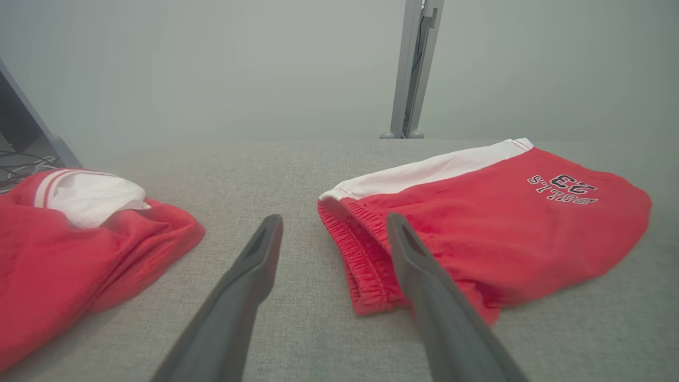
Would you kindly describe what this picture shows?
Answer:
Two dark gripper fingers reach over a grey surface where red and white garments lie, with a pale wall and a metal post behind.
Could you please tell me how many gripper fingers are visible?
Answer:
There are two gripper fingers visible.
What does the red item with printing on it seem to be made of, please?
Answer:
It seems to be made of fabric.
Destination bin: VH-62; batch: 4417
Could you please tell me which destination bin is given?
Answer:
The destination bin is VH-62.
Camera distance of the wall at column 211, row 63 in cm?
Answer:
56.7 cm.
